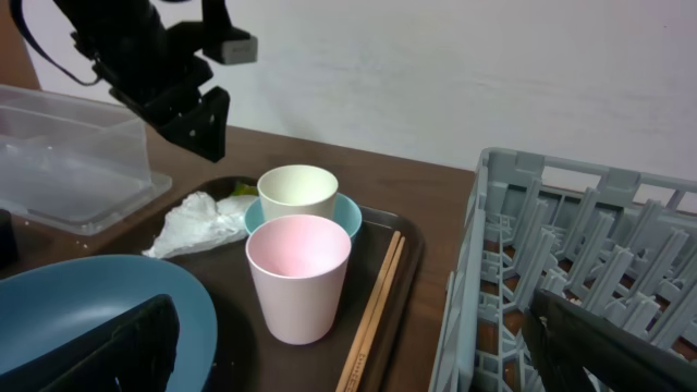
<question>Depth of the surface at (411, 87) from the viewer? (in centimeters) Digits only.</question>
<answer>57.5</answer>
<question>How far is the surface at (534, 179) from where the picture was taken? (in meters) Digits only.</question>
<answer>0.415</answer>
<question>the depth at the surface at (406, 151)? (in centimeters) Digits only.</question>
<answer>62.7</answer>
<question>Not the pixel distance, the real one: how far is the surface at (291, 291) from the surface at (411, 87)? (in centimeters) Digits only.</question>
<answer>44.0</answer>
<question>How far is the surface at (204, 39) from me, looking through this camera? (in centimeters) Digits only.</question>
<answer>31.3</answer>
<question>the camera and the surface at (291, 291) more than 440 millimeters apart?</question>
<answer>No</answer>
